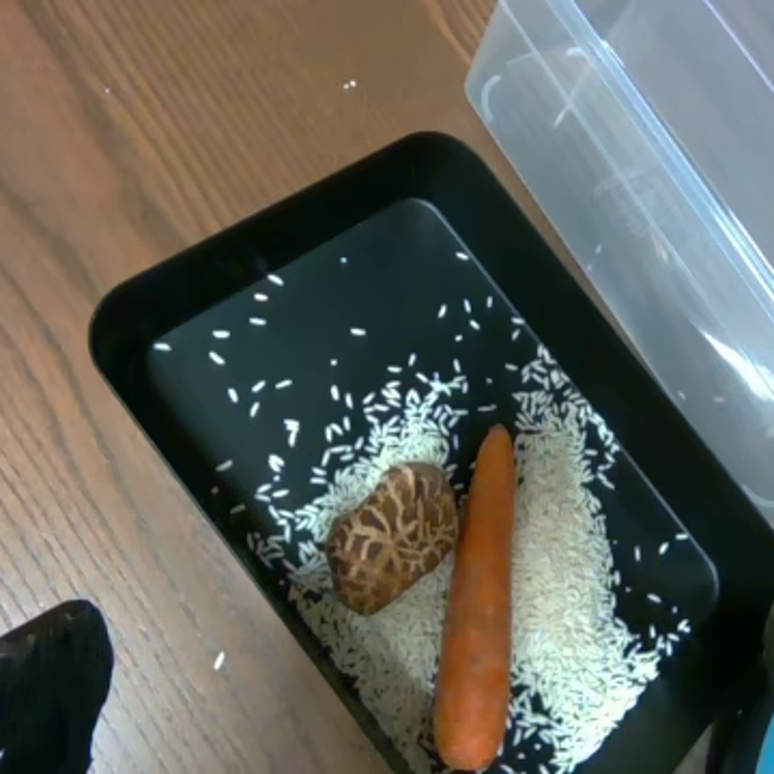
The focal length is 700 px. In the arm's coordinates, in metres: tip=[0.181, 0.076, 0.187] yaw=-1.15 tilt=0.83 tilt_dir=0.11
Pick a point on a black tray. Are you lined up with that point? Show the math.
Black tray: pixel (409, 207)
Where the gripper would land if it went straight down: (278, 623)
Error right in the image ≈ 0.049 m
Error up in the image ≈ 0.196 m
Image right, in the arm's axes = (cos(yaw), sin(yaw)) = (cos(-1.15), sin(-1.15)) = (0.408, -0.913)
Image up, in the arm's axes = (-sin(yaw), cos(yaw)) = (0.913, 0.408)
Move = error right × image right + error up × image up = 0.049 × (0.408, -0.913) + 0.196 × (0.913, 0.408) = (0.199, 0.035) m
Target = tip + move = (0.181, 0.076) + (0.199, 0.035) = (0.380, 0.111) m
Length of the move = √(0.199² + 0.035²) = 0.202 m
Lined up (within 0.02 m)? 0.202 ≥ 0.02, so no
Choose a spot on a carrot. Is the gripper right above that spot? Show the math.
Carrot: pixel (476, 637)
Where the gripper would land if it went straight down: (278, 623)
Error right in the image ≈ 0.074 m
Error up in the image ≈ -0.004 m
Image right, in the arm's axes = (cos(yaw), sin(yaw)) = (cos(-1.15), sin(-1.15)) = (0.408, -0.913)
Image up, in the arm's axes = (-sin(yaw), cos(yaw)) = (0.913, 0.408)
Move = error right × image right + error up × image up = 0.074 × (0.408, -0.913) + (-0.004) × (0.913, 0.408) = (0.027, -0.069) m
Target = tip + move = (0.181, 0.076) + (0.027, -0.069) = (0.208, 0.007) m
Length of the move = √(0.027² + (-0.069)²) = 0.074 m
Lined up (within 0.02 m)? 0.074 ≥ 0.02, so no
